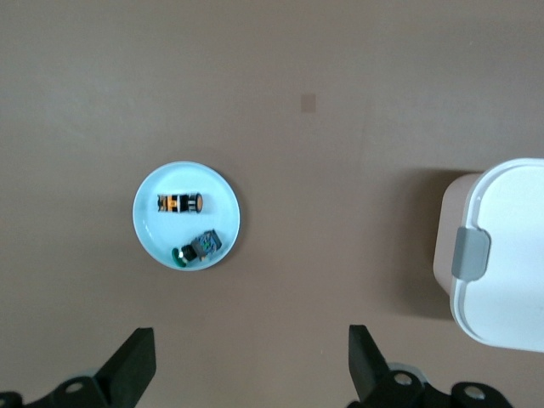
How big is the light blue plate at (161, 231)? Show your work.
Real size ≈ 18.6 cm
Edge pixels: (147, 177), (225, 255)
Apparent size = √((225 - 147)² + (255 - 177)²) = 110 px
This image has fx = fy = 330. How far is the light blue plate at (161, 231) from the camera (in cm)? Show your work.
Distance = focal length × real size / apparent size = 330 × 18.6 / 110 = 55.8 cm
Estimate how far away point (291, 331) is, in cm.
58.8
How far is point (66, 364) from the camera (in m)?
0.631
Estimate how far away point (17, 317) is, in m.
0.624
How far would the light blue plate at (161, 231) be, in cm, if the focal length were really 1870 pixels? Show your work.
Distance = focal length × real size / apparent size = 1870 × 18.6 / 110 = 316.2 cm
